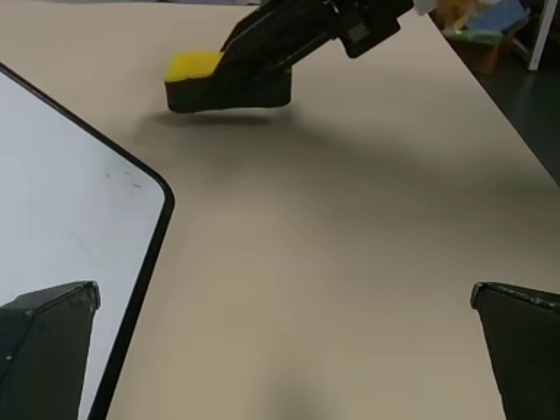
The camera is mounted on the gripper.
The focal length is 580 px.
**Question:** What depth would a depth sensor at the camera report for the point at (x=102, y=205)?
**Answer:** About 19.7 cm

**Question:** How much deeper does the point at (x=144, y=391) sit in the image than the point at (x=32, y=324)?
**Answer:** About 9.2 cm

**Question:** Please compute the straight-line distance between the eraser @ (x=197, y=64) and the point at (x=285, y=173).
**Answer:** About 8.3 cm

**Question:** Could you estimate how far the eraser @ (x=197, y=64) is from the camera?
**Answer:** About 31.1 cm

